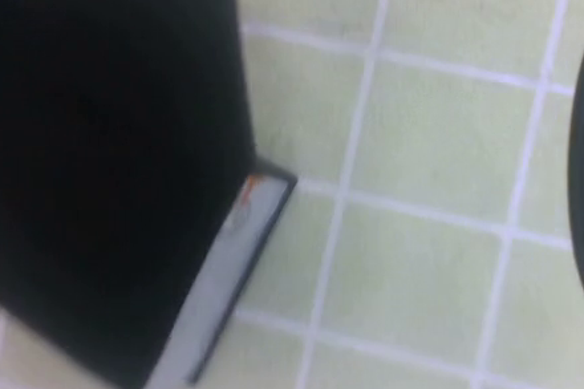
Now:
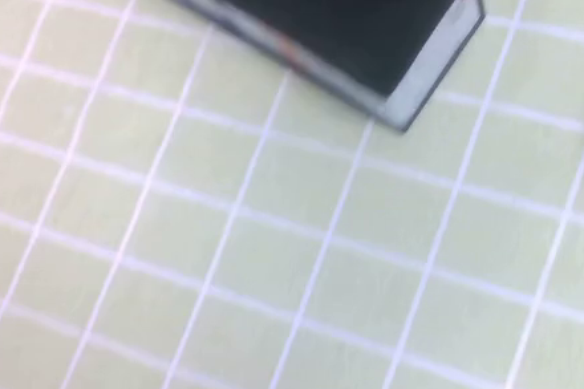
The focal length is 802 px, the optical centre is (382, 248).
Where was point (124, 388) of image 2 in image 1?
out of view
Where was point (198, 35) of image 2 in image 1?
out of view
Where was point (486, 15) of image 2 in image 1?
[298, 178]
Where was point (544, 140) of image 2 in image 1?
[406, 388]
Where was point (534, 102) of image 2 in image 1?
[385, 326]
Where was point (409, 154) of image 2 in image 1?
out of view
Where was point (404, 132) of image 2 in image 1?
[193, 382]
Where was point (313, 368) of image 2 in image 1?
out of view
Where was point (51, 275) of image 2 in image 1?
out of view
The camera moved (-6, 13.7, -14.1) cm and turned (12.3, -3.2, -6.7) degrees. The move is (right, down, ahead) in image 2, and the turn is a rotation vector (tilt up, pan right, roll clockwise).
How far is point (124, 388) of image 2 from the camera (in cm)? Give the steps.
In image 1: out of view, so can't triangulate
Depth by eye ≈ 37.2 cm
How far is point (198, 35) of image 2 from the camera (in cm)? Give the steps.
In image 1: out of view, so can't triangulate
Depth by eye ≈ 40.4 cm
